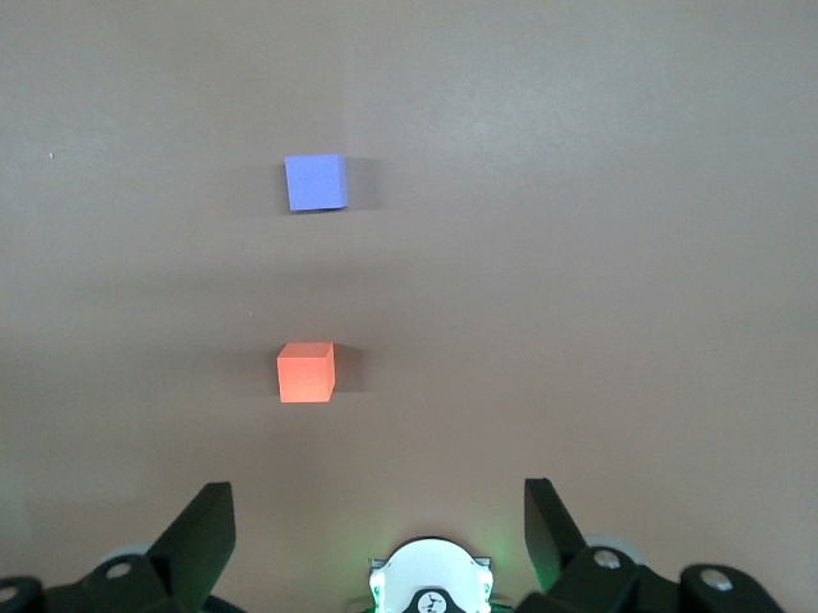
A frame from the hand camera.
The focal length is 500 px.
Query: What's the camera depth reading for the small orange-red matte cube @ (x=304, y=363)?
A: 0.39 m
B: 0.61 m
Result: B
Query: What's the minimum gripper opening that fits around the small light sky-blue matte cube @ (x=316, y=178)?
A: 0.03 m
B: 0.07 m
C: 0.05 m
Result: B
